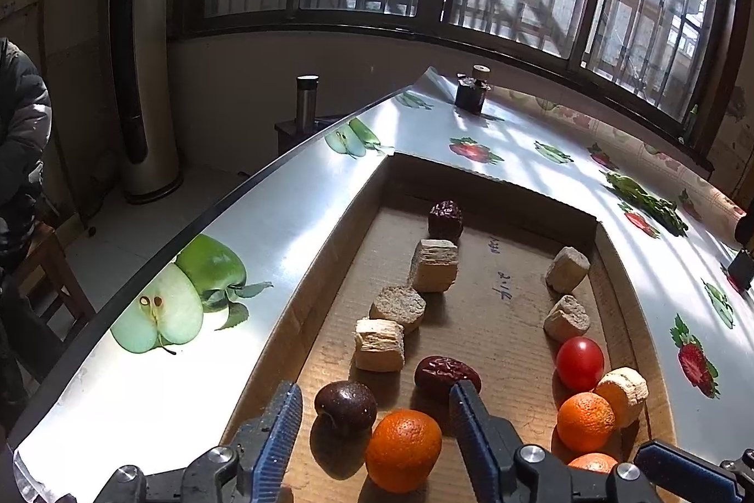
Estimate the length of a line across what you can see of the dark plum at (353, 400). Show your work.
True size ≈ 2.1 cm
Edges: (331, 422), (368, 387)
Size in the image = √((368 - 331)² + (422 - 387)²) = 51 px
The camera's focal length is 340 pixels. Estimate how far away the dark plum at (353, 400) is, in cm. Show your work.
Distance = focal length · true size / size in the image = 340 · 2.1 / 51 = 14.0 cm
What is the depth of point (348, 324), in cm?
18.7
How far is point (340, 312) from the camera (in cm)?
19.1
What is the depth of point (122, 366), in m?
0.132
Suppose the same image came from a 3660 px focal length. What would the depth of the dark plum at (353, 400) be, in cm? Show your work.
Distance = focal length · true size / size in the image = 3660 · 2.1 / 51 = 150.7 cm
